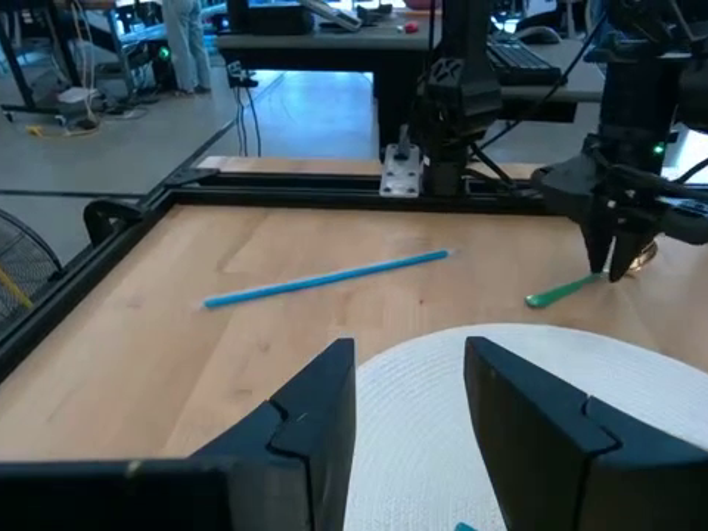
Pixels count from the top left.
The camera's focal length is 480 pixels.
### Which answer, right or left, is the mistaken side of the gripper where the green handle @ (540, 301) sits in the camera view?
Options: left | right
left

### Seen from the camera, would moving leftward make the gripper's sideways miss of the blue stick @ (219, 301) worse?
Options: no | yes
no

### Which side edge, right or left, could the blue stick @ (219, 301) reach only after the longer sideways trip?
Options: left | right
right

